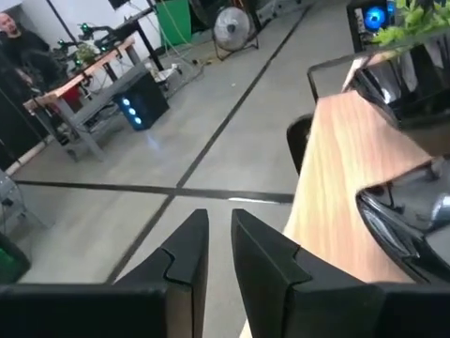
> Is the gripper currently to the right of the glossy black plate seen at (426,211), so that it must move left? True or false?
false
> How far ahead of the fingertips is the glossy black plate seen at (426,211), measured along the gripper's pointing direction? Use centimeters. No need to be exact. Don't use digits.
two centimetres
